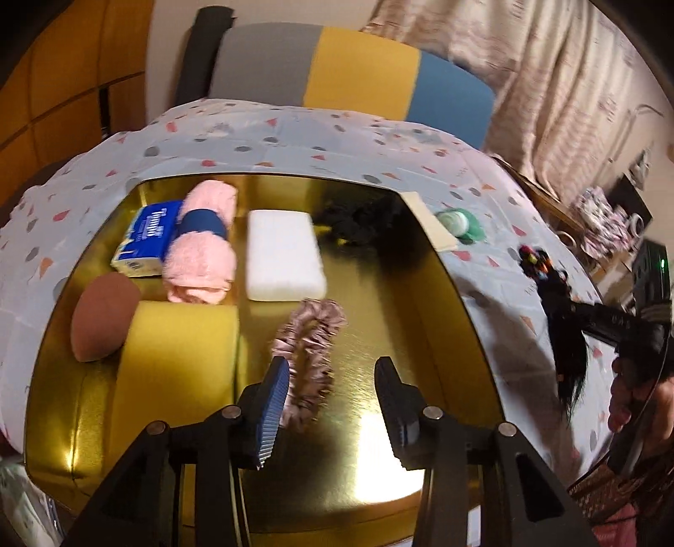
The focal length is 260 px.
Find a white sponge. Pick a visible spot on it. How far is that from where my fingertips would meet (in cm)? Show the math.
Where the fingertips would meet: at (330, 361), depth ~ 13.1 cm
White sponge: at (284, 256), depth ~ 19.5 cm
Forward = object depth - fingertip depth = 19.5 - 13.1 = 6.4 cm
Right of the fingertips ~ -3.6 cm
Down from the fingertips ~ -6.3 cm
Straight-line distance = sqrt(forward**2 + right**2 + down**2) = sqrt(6.4**2 + (-3.6)**2 + (-6.3)**2) = 9.7 cm
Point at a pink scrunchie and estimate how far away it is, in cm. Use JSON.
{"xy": [305, 349], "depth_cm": 15.8}
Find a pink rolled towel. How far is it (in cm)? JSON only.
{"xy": [202, 248], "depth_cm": 15.9}
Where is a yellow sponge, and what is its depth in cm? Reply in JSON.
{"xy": [177, 349], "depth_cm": 12.3}
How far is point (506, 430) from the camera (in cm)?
6.1
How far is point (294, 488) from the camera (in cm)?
11.6
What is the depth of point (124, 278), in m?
0.144
